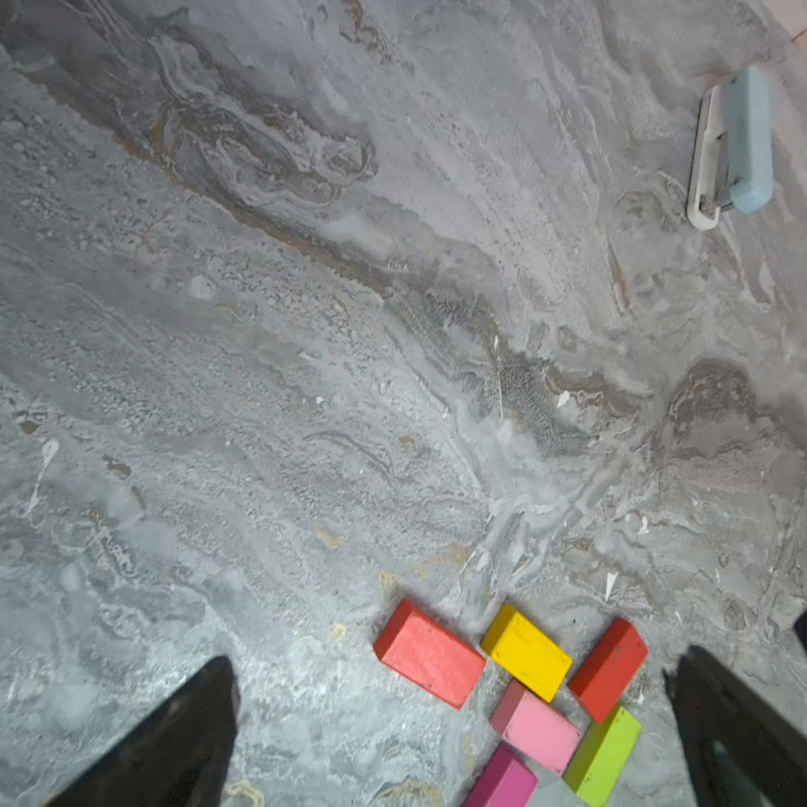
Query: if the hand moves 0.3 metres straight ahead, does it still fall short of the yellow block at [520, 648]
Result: No
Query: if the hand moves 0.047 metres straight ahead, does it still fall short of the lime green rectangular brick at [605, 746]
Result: Yes
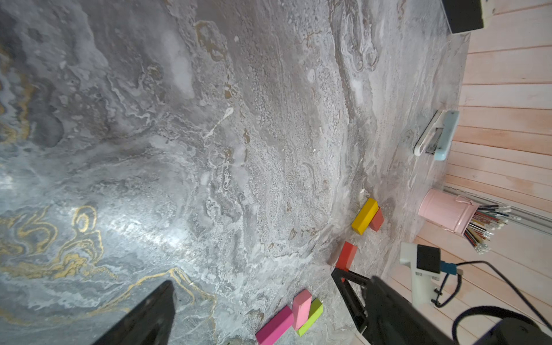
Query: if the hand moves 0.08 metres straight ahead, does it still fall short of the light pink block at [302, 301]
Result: Yes
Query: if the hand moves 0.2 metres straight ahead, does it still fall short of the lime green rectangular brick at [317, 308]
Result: No
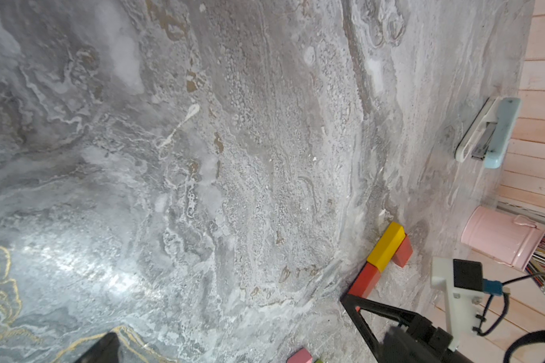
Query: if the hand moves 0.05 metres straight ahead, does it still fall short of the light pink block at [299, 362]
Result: Yes
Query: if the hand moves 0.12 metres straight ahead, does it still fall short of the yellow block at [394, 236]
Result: Yes
